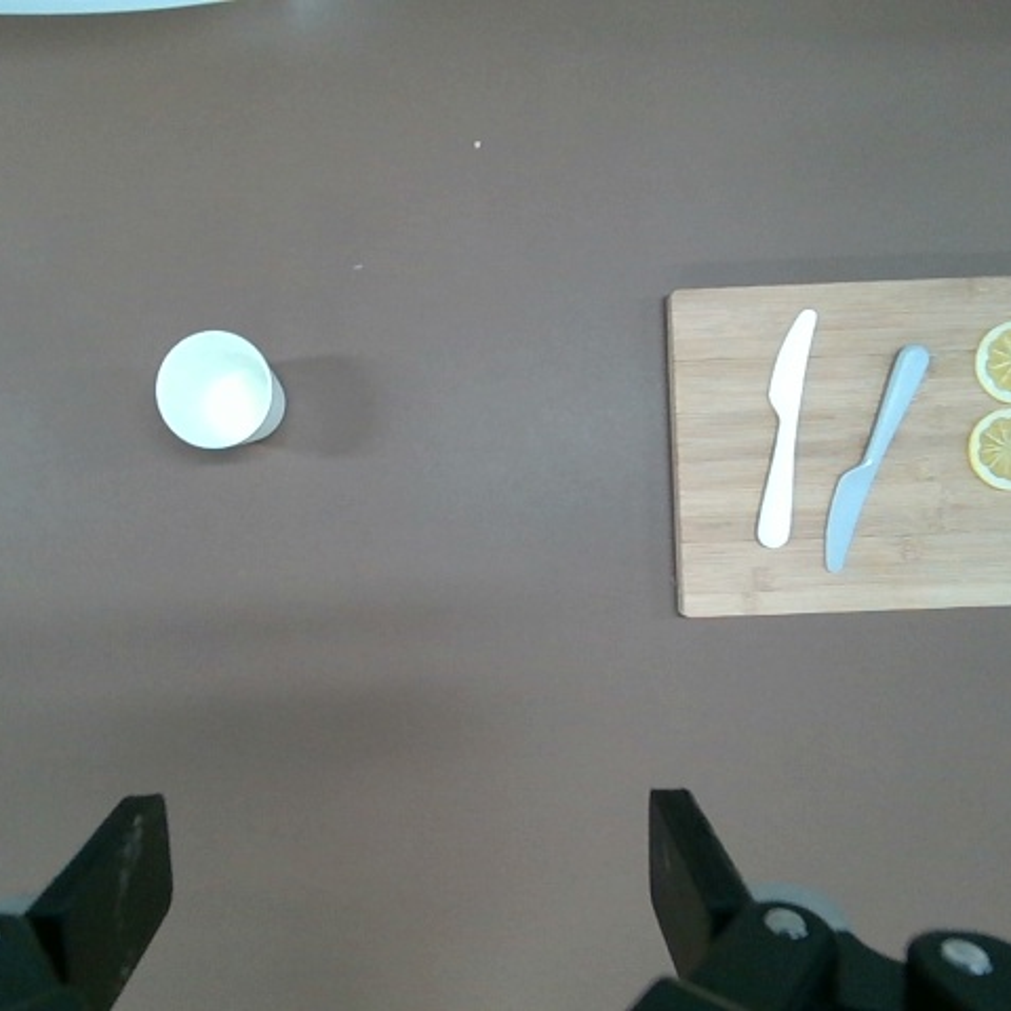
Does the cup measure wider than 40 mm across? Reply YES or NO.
YES

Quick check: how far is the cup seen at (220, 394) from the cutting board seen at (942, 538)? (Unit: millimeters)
526

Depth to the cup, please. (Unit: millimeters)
561

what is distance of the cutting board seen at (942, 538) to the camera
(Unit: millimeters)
587

